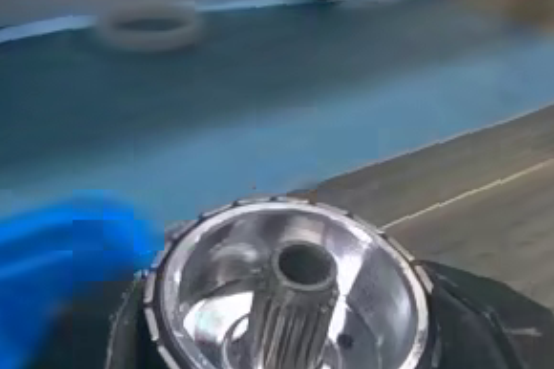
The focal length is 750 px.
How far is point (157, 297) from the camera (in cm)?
9.4
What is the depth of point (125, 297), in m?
0.091
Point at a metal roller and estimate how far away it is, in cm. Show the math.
Location: (285, 314)
Edges: (149, 360), (435, 352)
Size in the image = √((435 − 149)² + (360 − 352)²) = 286 px
Physical size ≈ 3.4 cm
Distance = focal length × physical size / size in the image = 750 × 3.4 / 286 = 8.9 cm
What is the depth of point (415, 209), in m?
0.399
